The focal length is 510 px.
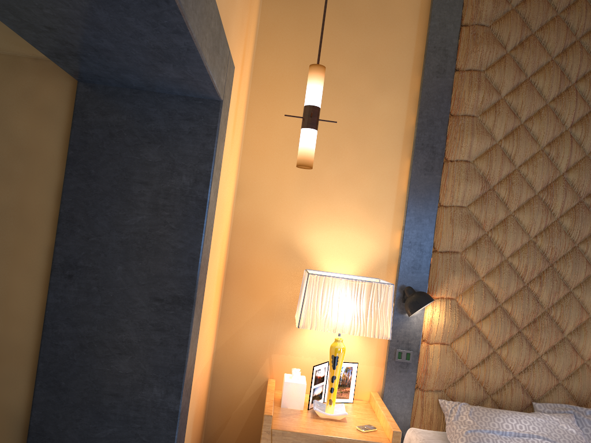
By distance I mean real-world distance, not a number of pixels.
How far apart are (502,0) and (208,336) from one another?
9.11ft

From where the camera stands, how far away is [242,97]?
3020 millimetres

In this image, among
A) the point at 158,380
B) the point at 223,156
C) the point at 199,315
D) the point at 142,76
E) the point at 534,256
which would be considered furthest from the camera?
the point at 534,256

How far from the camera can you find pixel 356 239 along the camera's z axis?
3312mm

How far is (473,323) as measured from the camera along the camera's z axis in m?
3.25

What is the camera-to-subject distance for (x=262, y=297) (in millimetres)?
3293

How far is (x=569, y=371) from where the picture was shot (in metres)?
3.24

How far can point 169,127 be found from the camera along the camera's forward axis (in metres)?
2.06

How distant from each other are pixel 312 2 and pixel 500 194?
1.74 meters

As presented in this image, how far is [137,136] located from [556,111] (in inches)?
104

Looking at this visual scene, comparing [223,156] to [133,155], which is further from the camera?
[223,156]

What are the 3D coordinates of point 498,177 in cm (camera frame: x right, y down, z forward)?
(129, -35, 325)

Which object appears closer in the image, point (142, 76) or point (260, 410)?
point (142, 76)

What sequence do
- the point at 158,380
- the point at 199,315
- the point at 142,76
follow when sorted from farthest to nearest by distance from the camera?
the point at 199,315 → the point at 158,380 → the point at 142,76

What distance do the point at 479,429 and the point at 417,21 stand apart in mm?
2541

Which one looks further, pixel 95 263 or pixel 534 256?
pixel 534 256

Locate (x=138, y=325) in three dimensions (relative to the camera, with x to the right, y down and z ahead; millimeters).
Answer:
(-625, 372, 2040)

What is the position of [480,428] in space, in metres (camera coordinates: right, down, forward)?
(1.05, 1.11, 2.90)

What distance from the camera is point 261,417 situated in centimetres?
328

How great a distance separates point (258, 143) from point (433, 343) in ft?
5.56

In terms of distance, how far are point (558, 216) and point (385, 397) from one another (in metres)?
1.60

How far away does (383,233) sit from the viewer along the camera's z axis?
10.9 ft

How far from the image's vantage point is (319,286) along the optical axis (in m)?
2.72
